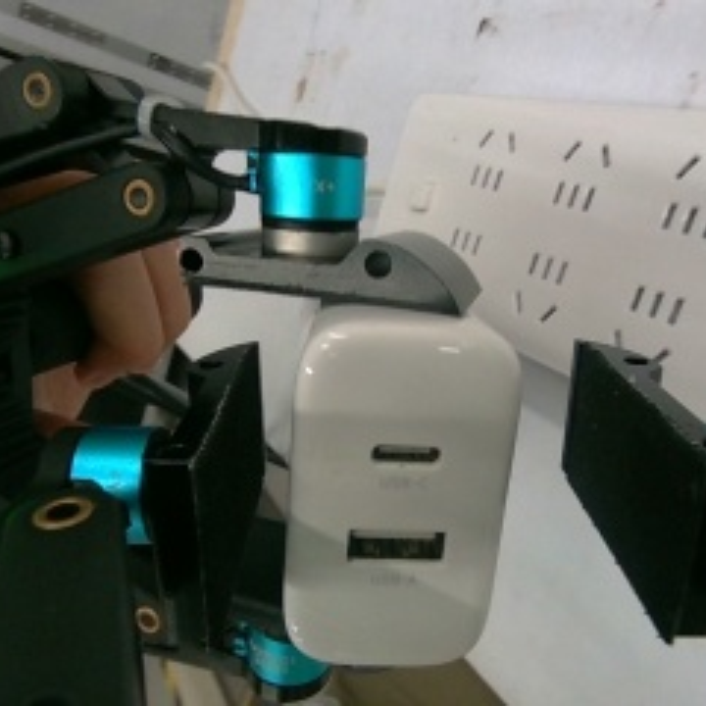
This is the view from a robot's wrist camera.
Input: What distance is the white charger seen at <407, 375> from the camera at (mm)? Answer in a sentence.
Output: The estimated depth of the white charger seen at <407, 375> from the camera is 63 mm.
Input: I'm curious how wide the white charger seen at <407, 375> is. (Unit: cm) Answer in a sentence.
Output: Measured across, the white charger seen at <407, 375> comes to 2.2 cm.
